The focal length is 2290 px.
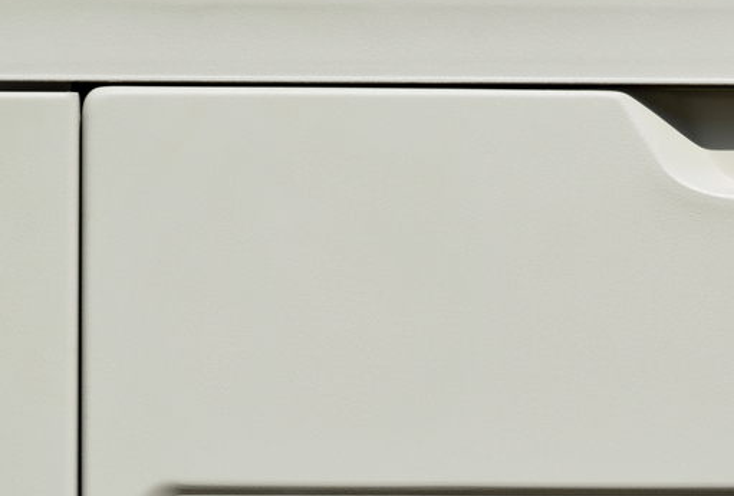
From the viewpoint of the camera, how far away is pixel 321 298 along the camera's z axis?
1.44 meters

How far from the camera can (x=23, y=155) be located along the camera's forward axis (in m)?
1.48

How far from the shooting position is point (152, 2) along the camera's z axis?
148 cm

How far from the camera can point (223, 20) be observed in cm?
148

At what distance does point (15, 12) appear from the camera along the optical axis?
4.88 ft

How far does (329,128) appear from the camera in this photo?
1.45 m

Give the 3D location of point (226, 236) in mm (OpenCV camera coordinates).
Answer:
(-89, -7, 1447)

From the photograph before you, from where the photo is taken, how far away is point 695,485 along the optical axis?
1.44m

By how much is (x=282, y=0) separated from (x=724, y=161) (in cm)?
31

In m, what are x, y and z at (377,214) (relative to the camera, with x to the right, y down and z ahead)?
(0.01, -0.02, 1.45)

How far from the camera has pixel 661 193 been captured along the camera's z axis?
1.45m

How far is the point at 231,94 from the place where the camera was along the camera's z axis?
1.46 m

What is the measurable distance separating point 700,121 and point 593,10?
114mm

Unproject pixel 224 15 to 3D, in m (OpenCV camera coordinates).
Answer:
(-0.09, -0.15, 1.48)
